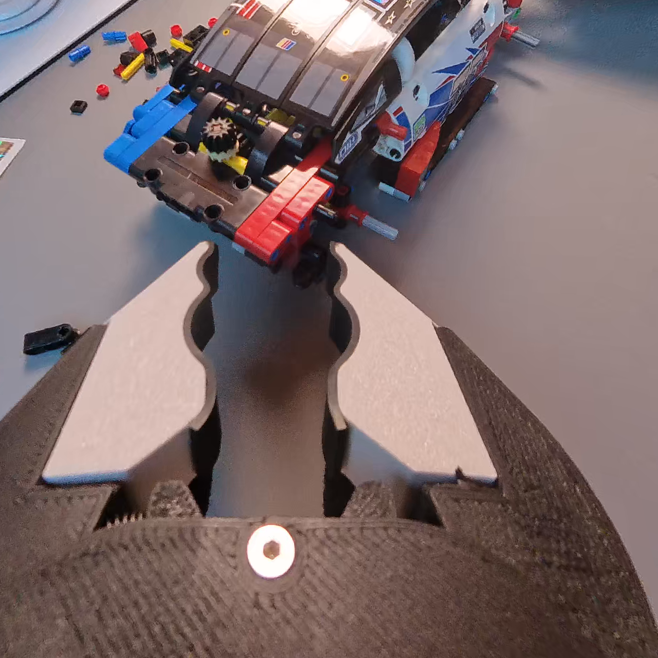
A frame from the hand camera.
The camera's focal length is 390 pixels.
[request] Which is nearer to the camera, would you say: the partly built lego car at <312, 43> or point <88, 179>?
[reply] the partly built lego car at <312, 43>
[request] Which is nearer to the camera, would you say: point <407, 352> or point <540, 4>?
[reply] point <407, 352>
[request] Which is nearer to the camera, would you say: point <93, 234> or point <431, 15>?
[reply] point <431, 15>
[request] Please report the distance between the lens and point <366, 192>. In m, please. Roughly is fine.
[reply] 0.19 m
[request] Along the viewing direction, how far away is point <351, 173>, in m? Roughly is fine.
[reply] 0.20 m
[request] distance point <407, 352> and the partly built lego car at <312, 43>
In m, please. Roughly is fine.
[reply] 0.12 m
